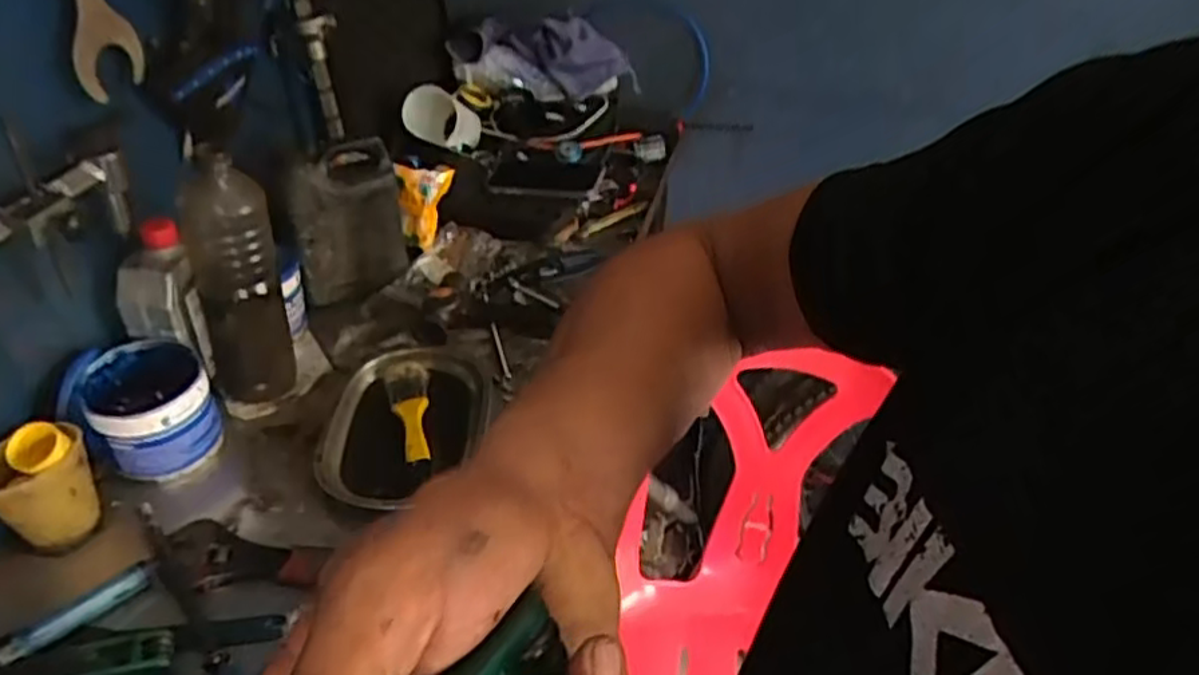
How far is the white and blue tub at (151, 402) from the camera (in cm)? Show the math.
Edge pixels: (81, 409), (221, 409)
Real size ≈ 13.2 cm
Size in the image = 221 - 81 = 140 px
Focal length ≈ 810 px
Depth = focal length * real size / size in the image = 810 * 13.2 / 140 = 76.4 cm
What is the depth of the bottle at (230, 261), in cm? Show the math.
Edge pixels: (209, 148), (257, 402)
Real size ≈ 25.1 cm
Size in the image = sqrt((257 - 209)^2 + (402 - 148)^2) = 258 px
Depth = focal length * real size / size in the image = 810 * 25.1 / 258 = 78.8 cm
